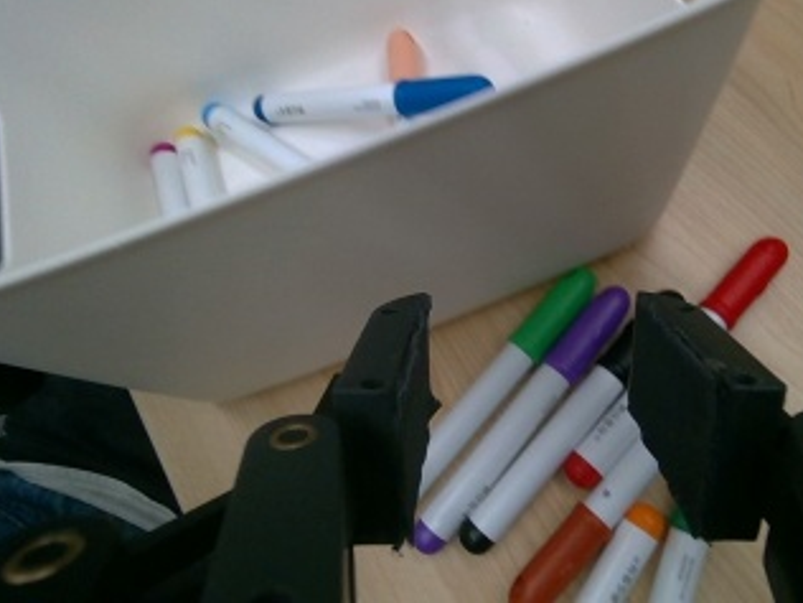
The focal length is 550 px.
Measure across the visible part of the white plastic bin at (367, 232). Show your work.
Actual size ~ 24.4 cm
Edge pixels: (1, 195), (669, 195)
Size in the image = 669 - 1 = 668 px
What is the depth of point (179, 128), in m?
0.287
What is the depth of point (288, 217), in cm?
12.7
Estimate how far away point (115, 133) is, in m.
0.270
